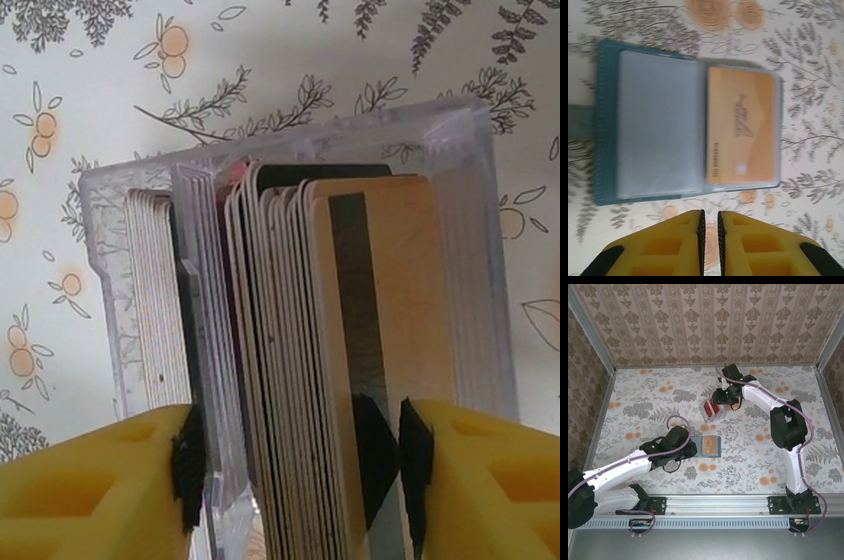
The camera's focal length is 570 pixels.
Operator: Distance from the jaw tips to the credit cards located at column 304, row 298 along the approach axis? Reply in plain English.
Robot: The along-axis distance from the fingertips to the credit cards located at column 304, row 298 works out to 0.3 in.
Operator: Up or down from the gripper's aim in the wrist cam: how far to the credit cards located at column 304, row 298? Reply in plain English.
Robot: Relative to where the jaws point in the wrist view, the credit cards located at column 304, row 298 is 0.8 in up.
